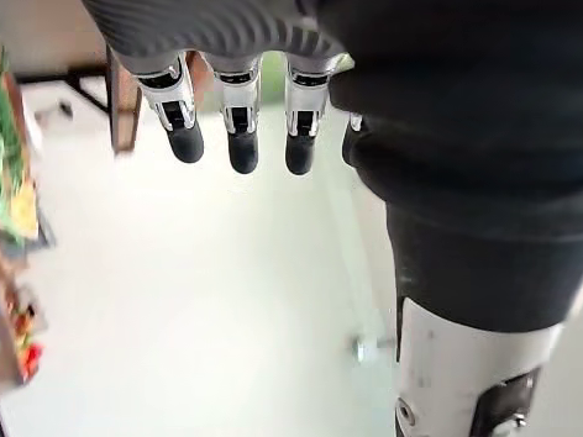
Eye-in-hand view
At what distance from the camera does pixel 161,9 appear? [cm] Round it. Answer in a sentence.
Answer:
The camera sees pixel 161,9 at a depth of 8 cm.
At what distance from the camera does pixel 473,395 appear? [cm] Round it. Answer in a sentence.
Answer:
Relative to the camera, pixel 473,395 sits at a depth of 11 cm.
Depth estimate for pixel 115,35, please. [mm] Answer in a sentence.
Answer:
Along the camera's viewing axis, pixel 115,35 is 89 mm out.
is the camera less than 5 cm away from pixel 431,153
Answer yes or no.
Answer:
No
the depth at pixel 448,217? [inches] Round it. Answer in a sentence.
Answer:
In camera coordinates, pixel 448,217 has a depth of 3 in.
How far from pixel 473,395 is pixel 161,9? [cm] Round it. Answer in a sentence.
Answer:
From pixel 161,9 to pixel 473,395 it is 13 cm.
